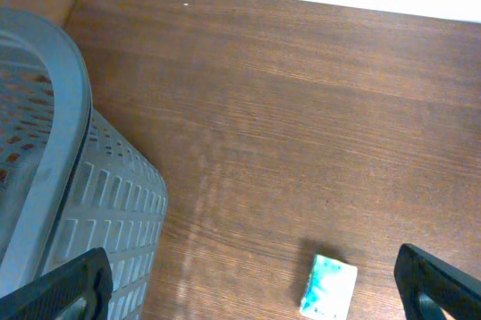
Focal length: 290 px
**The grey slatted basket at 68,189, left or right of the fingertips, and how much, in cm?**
From here, 9.9 centimetres to the left.

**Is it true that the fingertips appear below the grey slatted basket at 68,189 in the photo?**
Yes.

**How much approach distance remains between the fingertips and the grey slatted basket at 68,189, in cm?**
Close to 6.0 centimetres.

